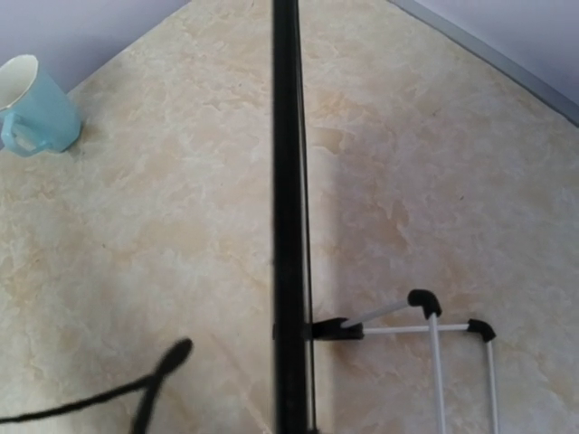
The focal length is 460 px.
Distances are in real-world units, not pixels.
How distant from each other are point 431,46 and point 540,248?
258mm

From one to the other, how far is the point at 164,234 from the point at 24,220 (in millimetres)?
203

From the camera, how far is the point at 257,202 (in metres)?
0.458

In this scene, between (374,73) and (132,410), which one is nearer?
(132,410)

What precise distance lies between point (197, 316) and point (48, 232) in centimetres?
22.5

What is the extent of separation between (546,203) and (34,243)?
1.800 feet

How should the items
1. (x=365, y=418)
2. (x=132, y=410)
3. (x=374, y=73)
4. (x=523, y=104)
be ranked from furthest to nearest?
(x=374, y=73) → (x=523, y=104) → (x=132, y=410) → (x=365, y=418)

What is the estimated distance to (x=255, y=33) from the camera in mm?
563

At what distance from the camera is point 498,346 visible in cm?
35.2

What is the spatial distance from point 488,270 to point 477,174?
0.312ft

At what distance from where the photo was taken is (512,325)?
14.03 inches

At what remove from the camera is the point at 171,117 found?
0.534 metres

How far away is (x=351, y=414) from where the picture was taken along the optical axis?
357 millimetres

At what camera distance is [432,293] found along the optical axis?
0.376 metres

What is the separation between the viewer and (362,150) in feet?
1.501

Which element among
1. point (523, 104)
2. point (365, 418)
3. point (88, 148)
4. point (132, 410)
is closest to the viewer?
point (365, 418)

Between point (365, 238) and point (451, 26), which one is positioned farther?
point (451, 26)

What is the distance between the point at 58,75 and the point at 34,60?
163mm

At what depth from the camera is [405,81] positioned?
48.1 cm

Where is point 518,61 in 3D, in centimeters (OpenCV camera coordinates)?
(26.2, -17.4, 47.0)

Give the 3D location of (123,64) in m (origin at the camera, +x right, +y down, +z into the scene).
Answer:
(-0.222, -0.210, 0.597)

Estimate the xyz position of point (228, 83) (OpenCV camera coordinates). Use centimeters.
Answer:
(-6.7, -15.9, 53.6)

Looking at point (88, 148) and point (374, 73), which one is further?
point (88, 148)
